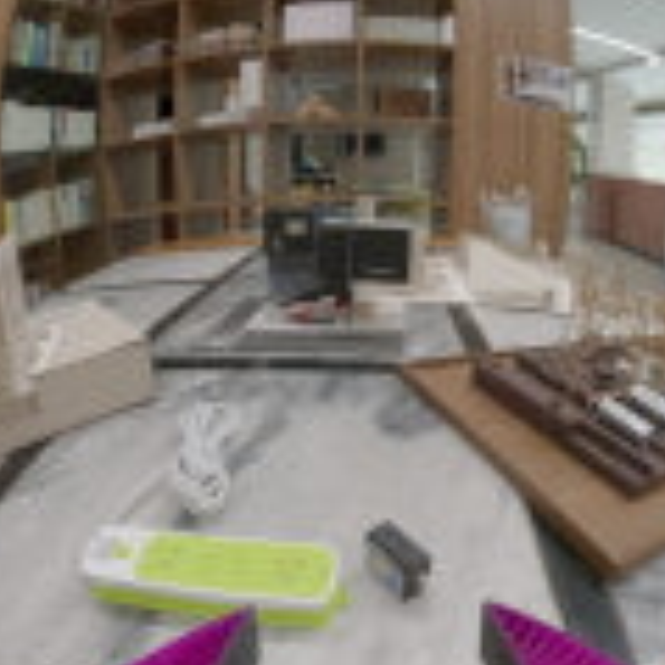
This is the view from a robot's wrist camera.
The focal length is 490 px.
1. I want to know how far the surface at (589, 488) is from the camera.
0.42 metres
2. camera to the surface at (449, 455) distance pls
0.50 metres
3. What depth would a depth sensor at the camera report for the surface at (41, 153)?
2.23 metres
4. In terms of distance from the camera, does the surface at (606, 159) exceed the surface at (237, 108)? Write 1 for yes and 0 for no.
1
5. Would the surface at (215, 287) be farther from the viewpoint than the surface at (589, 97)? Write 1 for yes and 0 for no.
0
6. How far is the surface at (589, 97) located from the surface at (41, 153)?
7.56 metres
